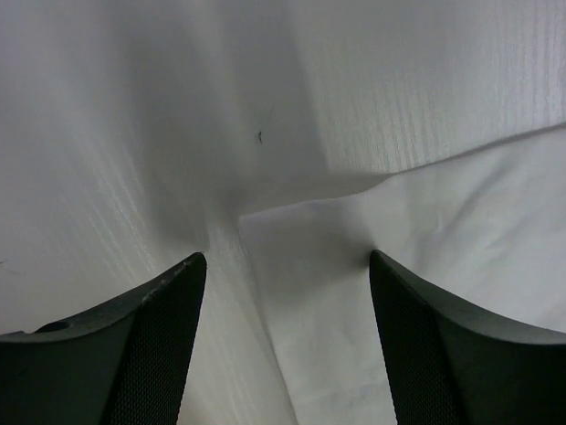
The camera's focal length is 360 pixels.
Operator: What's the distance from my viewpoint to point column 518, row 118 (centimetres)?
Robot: about 13.7 centimetres
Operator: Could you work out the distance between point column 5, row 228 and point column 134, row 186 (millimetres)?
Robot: about 58 millimetres
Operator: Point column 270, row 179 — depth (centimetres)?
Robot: about 14.4 centimetres
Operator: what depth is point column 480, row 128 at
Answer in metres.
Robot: about 0.139 metres
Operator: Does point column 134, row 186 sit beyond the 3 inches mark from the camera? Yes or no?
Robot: yes
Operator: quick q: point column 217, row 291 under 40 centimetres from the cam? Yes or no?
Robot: yes
